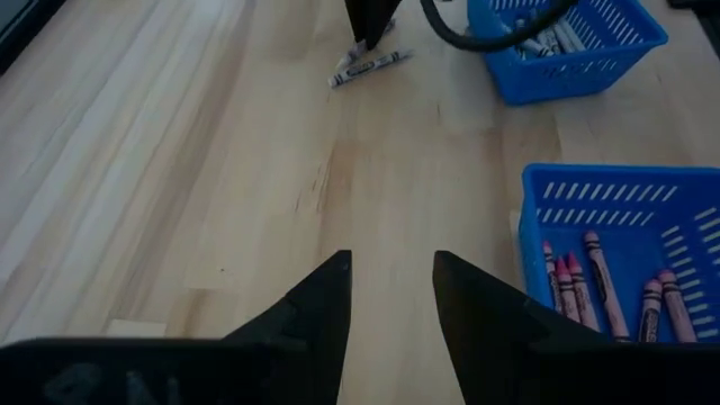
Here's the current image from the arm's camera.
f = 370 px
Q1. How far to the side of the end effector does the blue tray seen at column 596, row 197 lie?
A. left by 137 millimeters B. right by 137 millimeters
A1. B

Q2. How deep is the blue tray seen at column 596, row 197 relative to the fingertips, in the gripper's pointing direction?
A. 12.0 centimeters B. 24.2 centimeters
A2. A

